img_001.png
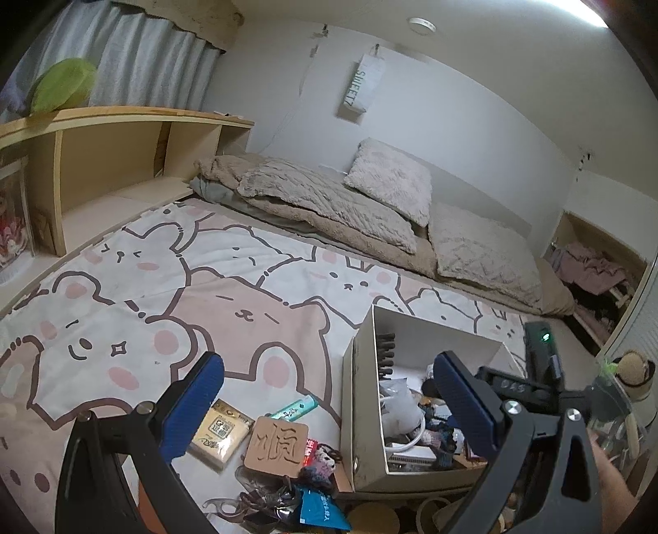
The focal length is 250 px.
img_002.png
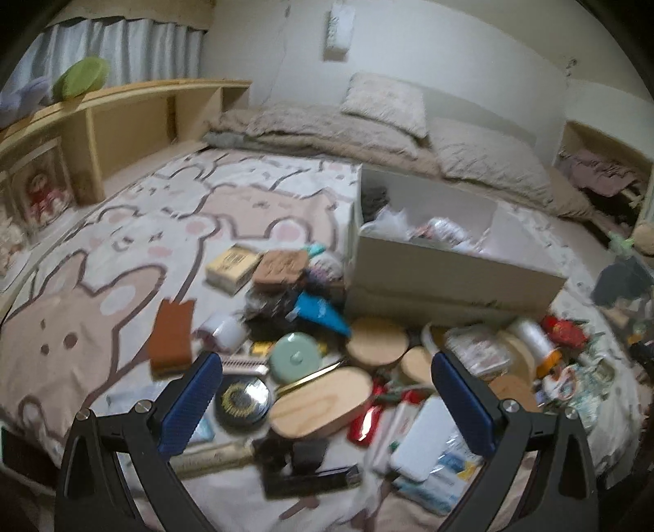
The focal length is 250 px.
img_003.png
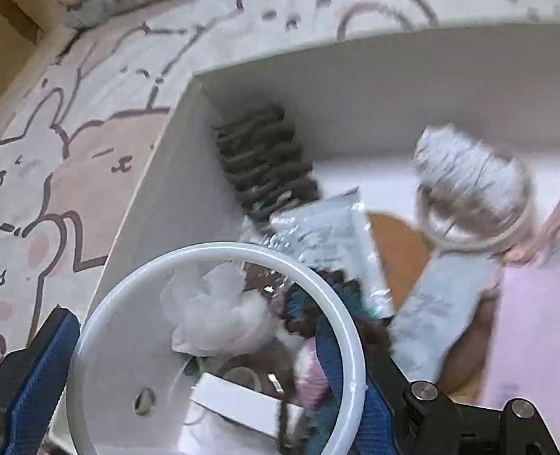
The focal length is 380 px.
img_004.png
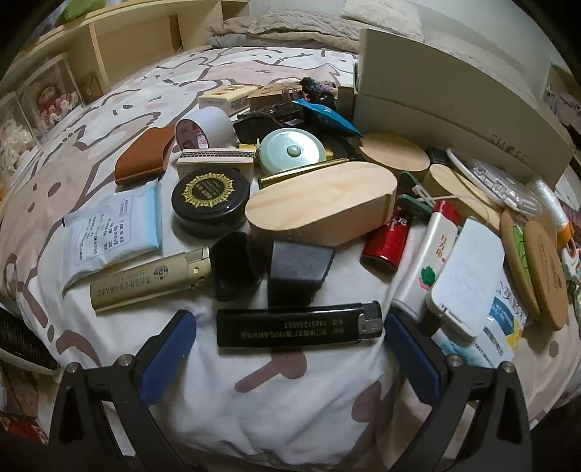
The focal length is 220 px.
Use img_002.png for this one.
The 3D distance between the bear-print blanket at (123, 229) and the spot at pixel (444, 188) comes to 631 millimeters.
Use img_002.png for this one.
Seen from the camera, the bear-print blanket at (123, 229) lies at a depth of 363 millimeters.
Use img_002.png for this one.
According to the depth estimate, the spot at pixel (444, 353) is 99 millimeters from the camera.
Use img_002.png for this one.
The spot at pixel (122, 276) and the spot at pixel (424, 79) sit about 1477 millimeters from each other.
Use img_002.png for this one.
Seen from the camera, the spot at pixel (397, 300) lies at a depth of 273 millimeters.
